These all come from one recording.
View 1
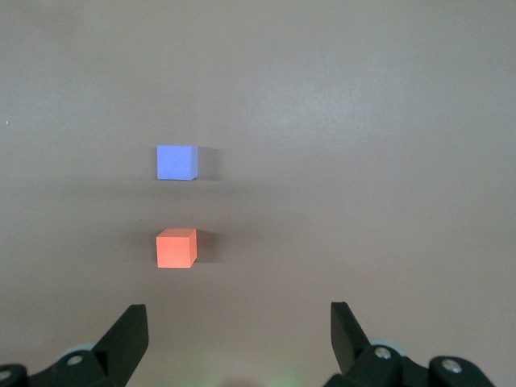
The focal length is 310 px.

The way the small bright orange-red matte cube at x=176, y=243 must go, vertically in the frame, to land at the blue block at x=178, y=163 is up.
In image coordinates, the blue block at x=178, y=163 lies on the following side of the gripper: left.
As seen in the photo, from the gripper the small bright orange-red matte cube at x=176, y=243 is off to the left.
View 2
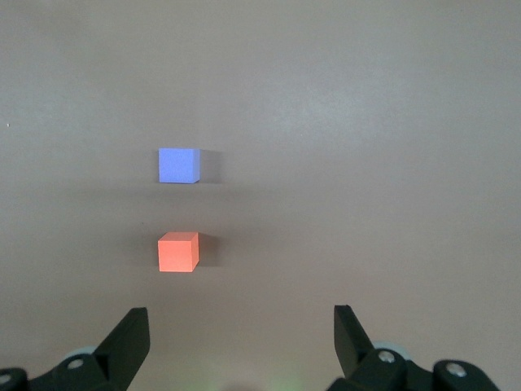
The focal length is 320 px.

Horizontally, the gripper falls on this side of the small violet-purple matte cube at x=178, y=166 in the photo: right
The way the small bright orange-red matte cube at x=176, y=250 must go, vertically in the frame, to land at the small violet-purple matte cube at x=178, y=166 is up.
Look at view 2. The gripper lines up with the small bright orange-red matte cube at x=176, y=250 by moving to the left.
